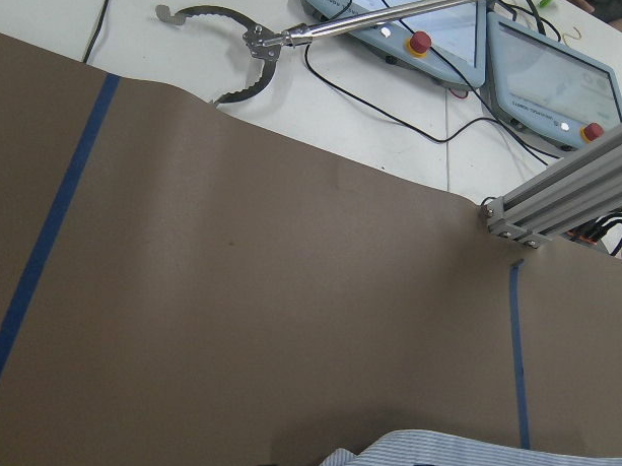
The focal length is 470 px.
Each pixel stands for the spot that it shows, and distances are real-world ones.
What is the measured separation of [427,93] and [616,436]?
488 millimetres

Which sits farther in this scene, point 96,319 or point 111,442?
point 96,319

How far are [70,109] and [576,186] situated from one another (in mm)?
405

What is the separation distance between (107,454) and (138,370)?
0.05m

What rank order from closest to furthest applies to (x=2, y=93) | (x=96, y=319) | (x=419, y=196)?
1. (x=96, y=319)
2. (x=2, y=93)
3. (x=419, y=196)

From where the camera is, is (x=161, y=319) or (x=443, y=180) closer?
(x=161, y=319)

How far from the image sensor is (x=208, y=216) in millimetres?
363

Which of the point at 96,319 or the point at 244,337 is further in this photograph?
the point at 244,337

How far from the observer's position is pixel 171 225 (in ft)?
1.14

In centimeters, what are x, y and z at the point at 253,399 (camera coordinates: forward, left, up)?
(32.2, 4.0, -11.4)

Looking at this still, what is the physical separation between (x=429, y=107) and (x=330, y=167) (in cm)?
32.5

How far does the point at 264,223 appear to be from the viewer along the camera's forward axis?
38.0 centimetres

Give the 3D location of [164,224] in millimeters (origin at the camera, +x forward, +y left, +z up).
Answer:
(346, 107, 6)

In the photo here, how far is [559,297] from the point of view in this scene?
0.48m

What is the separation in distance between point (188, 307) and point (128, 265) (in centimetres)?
5.0

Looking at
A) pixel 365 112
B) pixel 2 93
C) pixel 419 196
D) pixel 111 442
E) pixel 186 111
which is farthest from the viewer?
pixel 365 112

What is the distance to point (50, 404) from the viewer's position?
275mm

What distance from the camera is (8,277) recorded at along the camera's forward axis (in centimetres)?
29.3

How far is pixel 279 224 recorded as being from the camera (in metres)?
0.39

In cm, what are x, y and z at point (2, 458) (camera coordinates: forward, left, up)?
(25.7, 16.9, -12.4)

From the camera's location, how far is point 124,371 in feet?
0.98

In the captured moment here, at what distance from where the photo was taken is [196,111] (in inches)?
15.56

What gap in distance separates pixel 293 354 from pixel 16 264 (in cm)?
19.3
